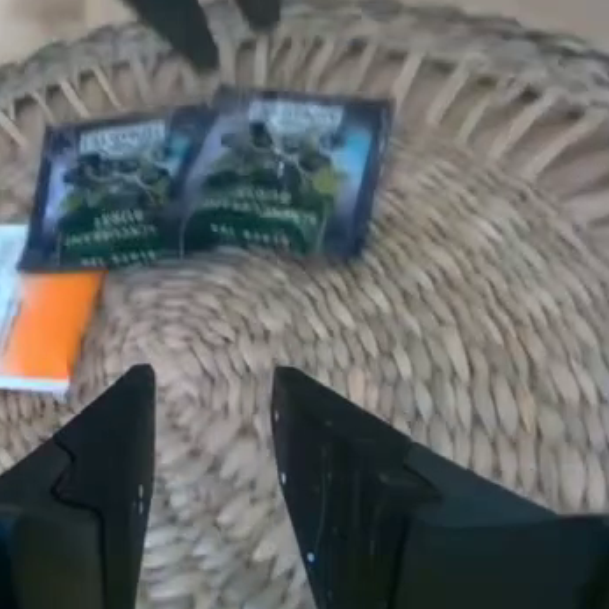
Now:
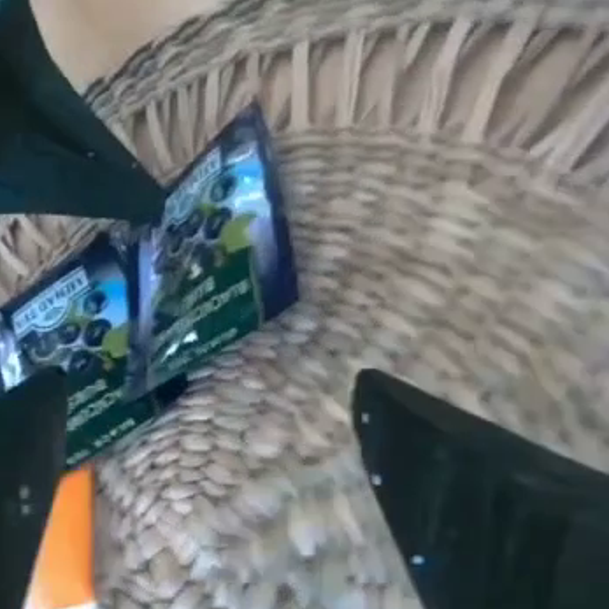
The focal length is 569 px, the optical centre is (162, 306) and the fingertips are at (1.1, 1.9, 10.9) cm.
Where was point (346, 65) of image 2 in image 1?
[446, 87]
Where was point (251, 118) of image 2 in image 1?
[377, 112]
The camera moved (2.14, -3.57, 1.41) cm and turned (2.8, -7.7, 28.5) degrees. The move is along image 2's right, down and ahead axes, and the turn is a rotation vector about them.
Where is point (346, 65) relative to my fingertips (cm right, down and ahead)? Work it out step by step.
Same point in image 1: (446, 87)
Lens distortion: small
Without the rotation = (446, 87) rotated by (-2.8, 7.7, -28.5) degrees = (394, -27)
Shift in y = -27 - 65 = -92 px
Pixels from centre = -27 - 306 = -333 px
Depth = (focal length × move down - pixels from centre × move ahead) / shift = (569 × (-3.57) - (-333) × 1.41) / (-92) = (-2031.33 - (-469.53)) / (-92) = -1561.8 / (-92) = 17.0 cm
Right of the camera = (x - centre x) × depth / focal length = (346 - 162) × 17.0 / 569 = 5.5 cm
Down from the camera = (y - centre y) × depth / focal length = (65 - 306) × 17.0 / 569 = -7.2 cm
From the fingertips = (right, down, depth) - fingertips = (5.5, -7.2, 17.0) - (1.1, 1.9, 10.9) = (4.4, -9.1, 6.1) cm
Would closing now pinch that exact spot? no
